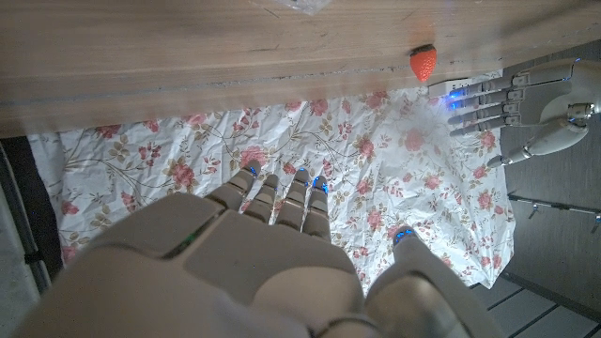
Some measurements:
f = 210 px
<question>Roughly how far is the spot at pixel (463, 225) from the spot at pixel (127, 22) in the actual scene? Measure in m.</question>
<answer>Estimated: 1.127 metres.</answer>
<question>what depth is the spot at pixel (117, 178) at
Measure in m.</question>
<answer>The camera is 0.565 metres from the spot at pixel (117, 178).</answer>
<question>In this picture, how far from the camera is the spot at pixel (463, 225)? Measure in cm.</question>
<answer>Estimated at 88.5 centimetres.</answer>
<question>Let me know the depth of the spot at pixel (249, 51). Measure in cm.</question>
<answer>That's 25.7 centimetres.</answer>
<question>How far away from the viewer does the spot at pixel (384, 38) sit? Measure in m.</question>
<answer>It's 0.292 metres away.</answer>
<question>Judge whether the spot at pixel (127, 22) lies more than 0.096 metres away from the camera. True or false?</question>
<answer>True</answer>
